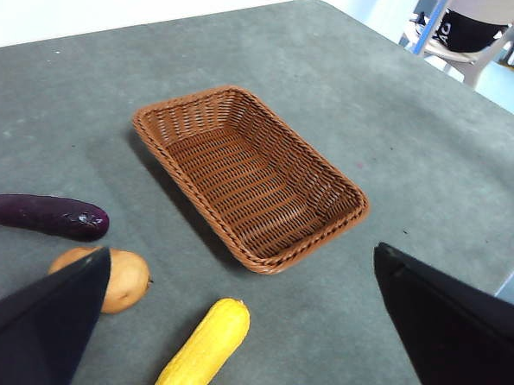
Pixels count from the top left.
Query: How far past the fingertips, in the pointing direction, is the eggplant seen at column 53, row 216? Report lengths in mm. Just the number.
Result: 270
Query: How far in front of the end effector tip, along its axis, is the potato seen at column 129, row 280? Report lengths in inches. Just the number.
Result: 7.8
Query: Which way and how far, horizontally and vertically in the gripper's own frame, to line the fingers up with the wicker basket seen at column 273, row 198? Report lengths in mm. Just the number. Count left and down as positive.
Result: (-41, +146)
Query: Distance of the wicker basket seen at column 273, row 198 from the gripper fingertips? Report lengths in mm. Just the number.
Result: 415
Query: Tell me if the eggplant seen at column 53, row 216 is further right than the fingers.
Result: No
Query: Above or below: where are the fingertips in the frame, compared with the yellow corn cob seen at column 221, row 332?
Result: Above
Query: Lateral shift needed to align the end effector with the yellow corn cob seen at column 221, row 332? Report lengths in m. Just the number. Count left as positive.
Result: +0.021
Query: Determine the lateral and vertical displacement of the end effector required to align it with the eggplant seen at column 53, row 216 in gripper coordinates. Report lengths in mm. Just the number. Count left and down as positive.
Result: (+206, +116)
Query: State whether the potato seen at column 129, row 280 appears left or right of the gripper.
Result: left
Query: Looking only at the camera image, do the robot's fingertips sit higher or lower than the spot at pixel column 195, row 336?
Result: Higher
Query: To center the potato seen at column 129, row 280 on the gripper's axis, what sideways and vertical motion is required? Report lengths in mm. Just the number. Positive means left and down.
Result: (+109, +149)
